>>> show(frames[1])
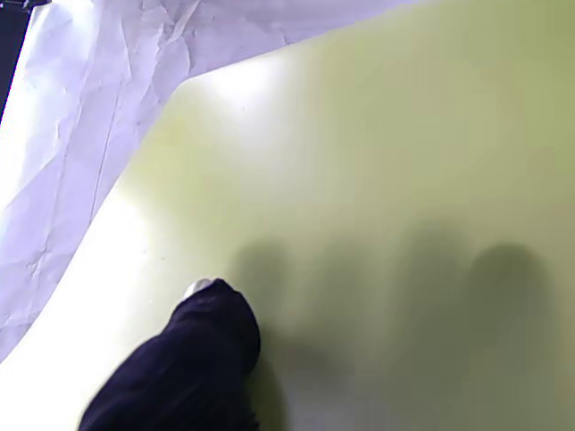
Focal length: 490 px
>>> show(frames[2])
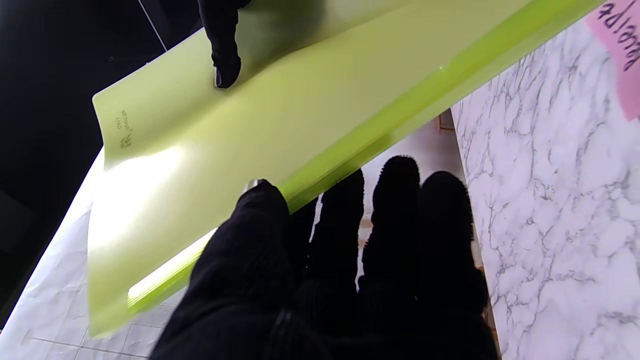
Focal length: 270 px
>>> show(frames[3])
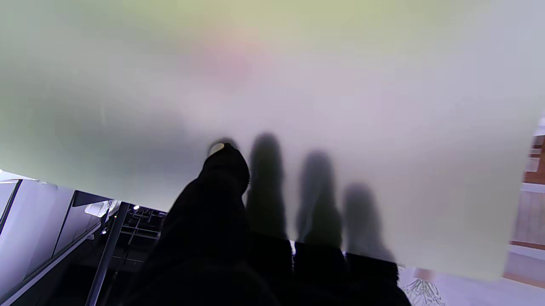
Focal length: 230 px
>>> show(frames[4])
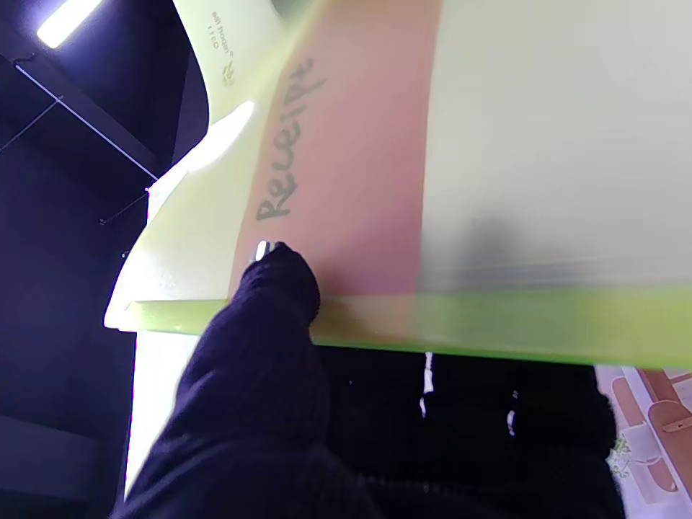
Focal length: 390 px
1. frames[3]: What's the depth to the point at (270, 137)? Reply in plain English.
The point at (270, 137) lies at roughly 12.0 cm from the camera.
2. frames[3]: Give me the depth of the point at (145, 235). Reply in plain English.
The point at (145, 235) is at a depth of 473.8 cm.
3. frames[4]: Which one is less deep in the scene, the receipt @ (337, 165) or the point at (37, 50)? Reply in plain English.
Comparing the receipt @ (337, 165) and the point at (37, 50), the smaller distance from the camera belongs to the receipt @ (337, 165).
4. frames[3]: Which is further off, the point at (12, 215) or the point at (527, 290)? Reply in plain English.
Between the point at (12, 215) and the point at (527, 290), the greater distance from the camera belongs to the point at (12, 215).
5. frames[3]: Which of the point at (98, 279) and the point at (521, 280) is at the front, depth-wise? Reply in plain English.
Looking at the point at (98, 279) and the point at (521, 280), the camera sits closer to the point at (521, 280).
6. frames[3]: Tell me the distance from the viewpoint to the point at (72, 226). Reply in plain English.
The distance between the lens and the point at (72, 226) is 422.2 cm.
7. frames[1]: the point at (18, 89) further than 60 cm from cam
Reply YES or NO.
YES
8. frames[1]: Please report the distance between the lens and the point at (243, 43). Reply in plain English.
In camera coordinates, the point at (243, 43) has a depth of 79.1 cm.
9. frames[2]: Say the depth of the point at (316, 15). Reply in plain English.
The depth of the point at (316, 15) is 22.1 cm.
